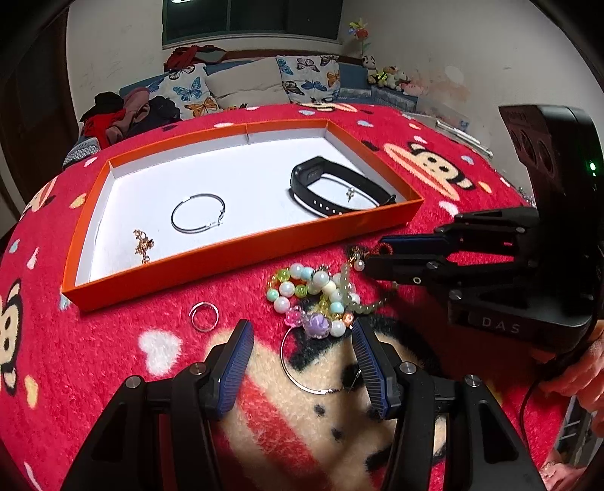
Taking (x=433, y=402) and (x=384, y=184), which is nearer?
(x=433, y=402)

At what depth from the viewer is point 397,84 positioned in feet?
5.071

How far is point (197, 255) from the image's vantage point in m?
0.125

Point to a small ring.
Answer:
(204, 315)

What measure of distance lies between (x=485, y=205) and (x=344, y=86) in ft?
6.878

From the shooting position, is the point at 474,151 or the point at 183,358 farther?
the point at 474,151

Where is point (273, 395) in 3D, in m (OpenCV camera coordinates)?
(-0.016, 0.071, 0.109)

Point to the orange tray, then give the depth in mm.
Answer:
[242, 251], 140 mm

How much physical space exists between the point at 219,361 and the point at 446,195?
1.036 feet

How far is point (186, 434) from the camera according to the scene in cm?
4.6

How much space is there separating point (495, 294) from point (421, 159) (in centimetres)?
31.0

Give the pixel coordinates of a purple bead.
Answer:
(316,324)

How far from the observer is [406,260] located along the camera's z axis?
132 mm

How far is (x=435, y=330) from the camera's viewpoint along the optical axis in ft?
0.458

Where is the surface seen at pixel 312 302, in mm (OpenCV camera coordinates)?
(6, 25, 146)

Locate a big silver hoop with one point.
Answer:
[302, 378]

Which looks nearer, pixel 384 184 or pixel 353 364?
pixel 353 364

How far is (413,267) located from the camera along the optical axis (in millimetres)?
128

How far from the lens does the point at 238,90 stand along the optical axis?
1.279 metres

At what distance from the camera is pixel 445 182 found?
0.283 meters

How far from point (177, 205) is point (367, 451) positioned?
234 millimetres

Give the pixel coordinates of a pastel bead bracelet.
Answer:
(302,283)
